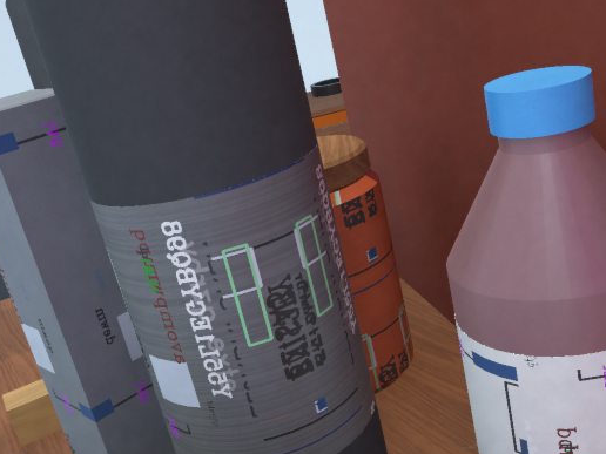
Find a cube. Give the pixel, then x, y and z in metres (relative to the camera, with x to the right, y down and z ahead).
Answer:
[32,412], at (-0.151, 0.104, 0.444)

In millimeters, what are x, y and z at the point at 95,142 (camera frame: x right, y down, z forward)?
(-68, -28, 262)

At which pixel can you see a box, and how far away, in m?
(64, 289), 0.321 m

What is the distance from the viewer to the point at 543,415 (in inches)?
8.62

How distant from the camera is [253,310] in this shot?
273 mm

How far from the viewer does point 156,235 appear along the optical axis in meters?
0.266

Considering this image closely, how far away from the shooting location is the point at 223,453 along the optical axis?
29.4 cm

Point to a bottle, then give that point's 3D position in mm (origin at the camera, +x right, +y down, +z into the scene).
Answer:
(570, 320), at (72, 25, 205)

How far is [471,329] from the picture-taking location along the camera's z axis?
0.228 meters

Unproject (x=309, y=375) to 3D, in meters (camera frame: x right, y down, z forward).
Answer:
(0.002, 0.055, 0.288)

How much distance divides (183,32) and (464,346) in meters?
0.131

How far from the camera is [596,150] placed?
0.704 feet

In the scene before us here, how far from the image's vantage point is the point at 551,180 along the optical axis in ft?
0.688

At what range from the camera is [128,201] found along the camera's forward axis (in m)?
0.265
